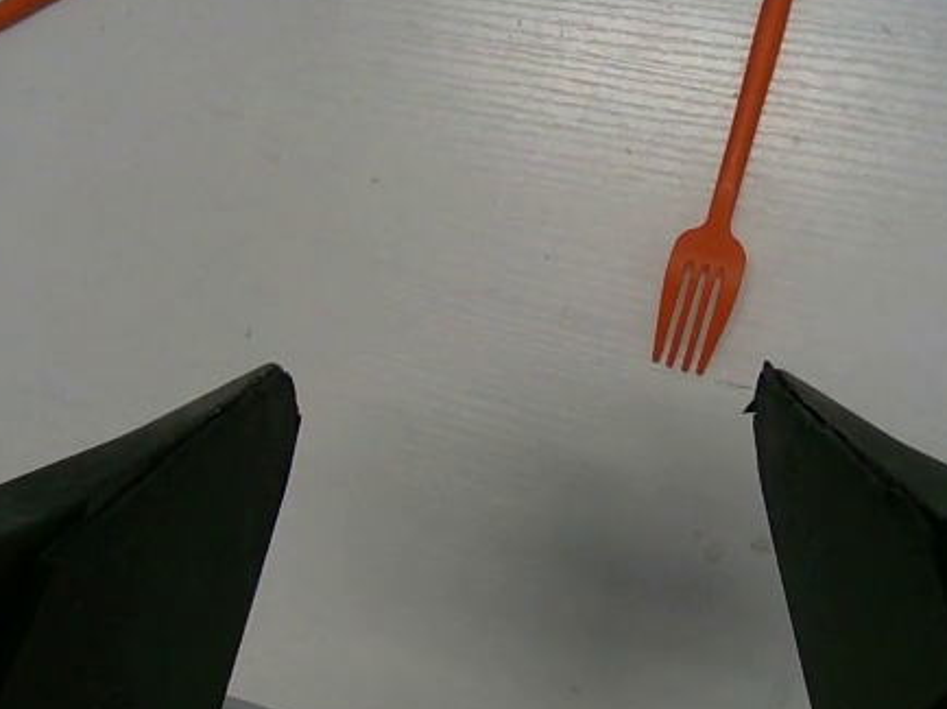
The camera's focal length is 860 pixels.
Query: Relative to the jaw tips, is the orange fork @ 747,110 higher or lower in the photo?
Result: Higher.
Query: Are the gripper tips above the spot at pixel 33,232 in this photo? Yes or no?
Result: No.
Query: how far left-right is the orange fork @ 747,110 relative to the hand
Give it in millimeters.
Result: 64 millimetres to the right.
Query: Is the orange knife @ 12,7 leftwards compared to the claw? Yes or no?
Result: Yes.
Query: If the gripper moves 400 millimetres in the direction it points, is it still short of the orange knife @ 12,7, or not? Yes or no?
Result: No.
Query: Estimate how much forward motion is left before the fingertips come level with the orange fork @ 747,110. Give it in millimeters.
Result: 133 millimetres.
